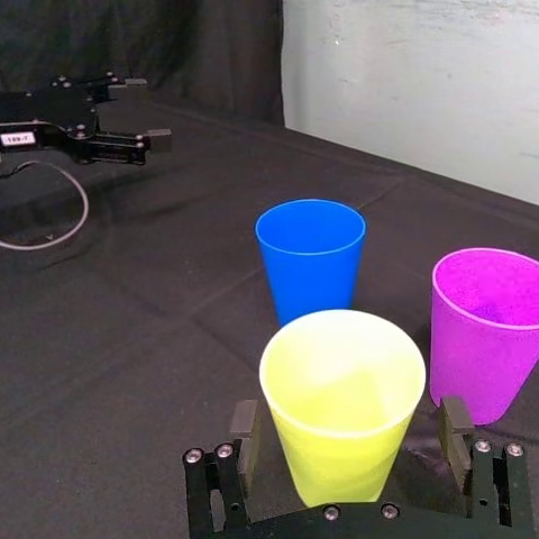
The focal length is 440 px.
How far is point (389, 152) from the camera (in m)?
0.869
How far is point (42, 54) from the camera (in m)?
0.678
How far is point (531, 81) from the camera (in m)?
0.637
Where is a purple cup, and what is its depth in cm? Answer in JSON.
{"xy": [500, 303], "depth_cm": 24.9}
